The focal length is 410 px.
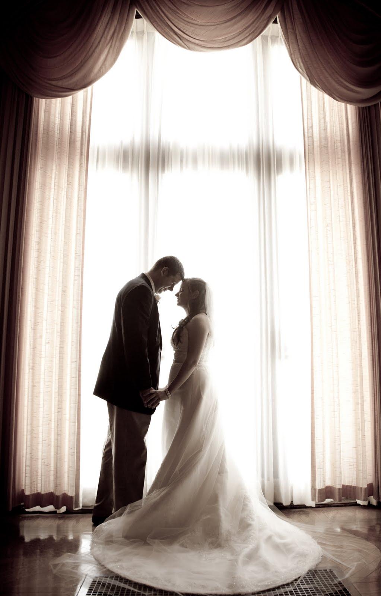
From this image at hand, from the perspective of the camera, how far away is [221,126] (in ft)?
9.90

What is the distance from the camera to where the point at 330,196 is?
9.56 ft

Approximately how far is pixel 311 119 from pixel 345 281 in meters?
1.20

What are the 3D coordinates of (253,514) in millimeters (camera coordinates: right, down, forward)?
(318, 1093, 2055)

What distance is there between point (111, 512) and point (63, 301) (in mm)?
1355

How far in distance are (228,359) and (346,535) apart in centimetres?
121

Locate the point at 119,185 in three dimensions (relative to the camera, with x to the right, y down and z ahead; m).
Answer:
(-0.51, -0.81, 2.94)

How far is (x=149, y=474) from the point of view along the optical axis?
8.79ft

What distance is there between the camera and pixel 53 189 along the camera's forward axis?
9.44 feet

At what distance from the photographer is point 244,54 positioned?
10.1ft

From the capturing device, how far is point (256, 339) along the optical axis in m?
2.84

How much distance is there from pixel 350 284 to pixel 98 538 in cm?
221

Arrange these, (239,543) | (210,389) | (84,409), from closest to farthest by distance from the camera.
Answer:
1. (239,543)
2. (210,389)
3. (84,409)

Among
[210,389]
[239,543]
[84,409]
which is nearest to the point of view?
[239,543]

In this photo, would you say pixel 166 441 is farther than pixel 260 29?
No

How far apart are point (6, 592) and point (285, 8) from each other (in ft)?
12.5

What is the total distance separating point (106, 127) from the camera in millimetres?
2990

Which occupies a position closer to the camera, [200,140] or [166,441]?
[166,441]

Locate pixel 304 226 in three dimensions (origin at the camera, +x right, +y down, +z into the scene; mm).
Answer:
(828, -523, 2965)

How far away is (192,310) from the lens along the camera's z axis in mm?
2457

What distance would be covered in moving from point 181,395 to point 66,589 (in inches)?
40.4

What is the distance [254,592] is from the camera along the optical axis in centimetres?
162

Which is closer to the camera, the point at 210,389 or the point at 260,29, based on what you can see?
the point at 210,389
